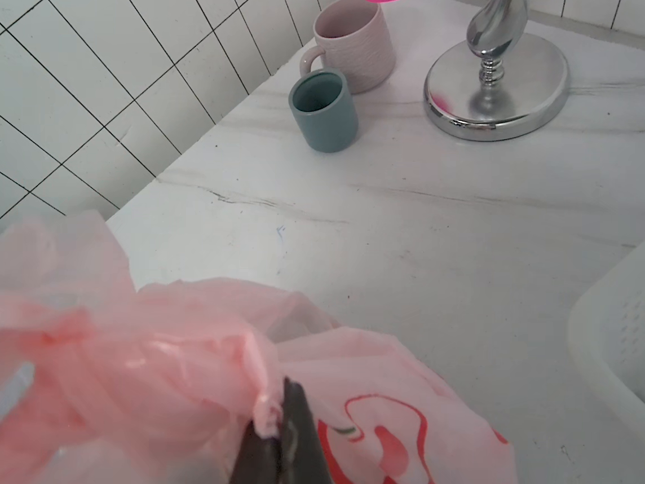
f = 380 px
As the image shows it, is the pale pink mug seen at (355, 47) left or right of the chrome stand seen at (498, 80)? left
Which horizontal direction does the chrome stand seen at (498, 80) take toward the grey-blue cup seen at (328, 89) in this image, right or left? left
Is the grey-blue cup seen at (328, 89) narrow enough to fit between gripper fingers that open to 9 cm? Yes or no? yes
